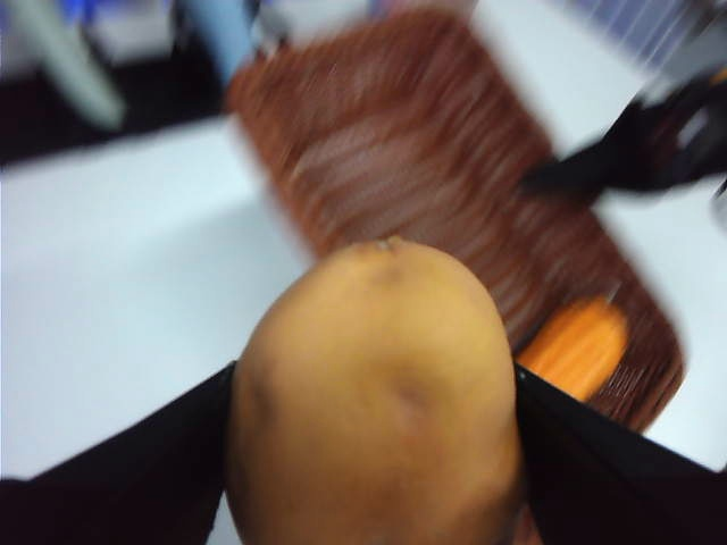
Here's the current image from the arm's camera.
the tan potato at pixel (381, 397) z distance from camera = 0.092 metres
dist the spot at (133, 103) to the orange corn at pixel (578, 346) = 0.492 metres
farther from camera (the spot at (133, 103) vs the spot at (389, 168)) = the spot at (133, 103)
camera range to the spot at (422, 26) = 0.366 metres
